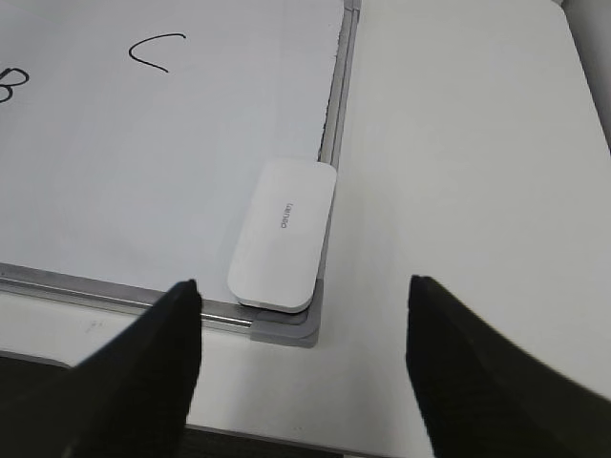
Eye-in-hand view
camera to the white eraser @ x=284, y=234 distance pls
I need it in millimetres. 343 millimetres.
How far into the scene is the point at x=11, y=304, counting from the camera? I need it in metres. 0.330 metres.
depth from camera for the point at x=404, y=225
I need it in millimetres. 404 millimetres.
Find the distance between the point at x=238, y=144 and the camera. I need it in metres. 0.431 metres.
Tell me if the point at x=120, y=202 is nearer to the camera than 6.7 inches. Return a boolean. False
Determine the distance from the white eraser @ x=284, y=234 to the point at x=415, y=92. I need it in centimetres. 25.9 centimetres.
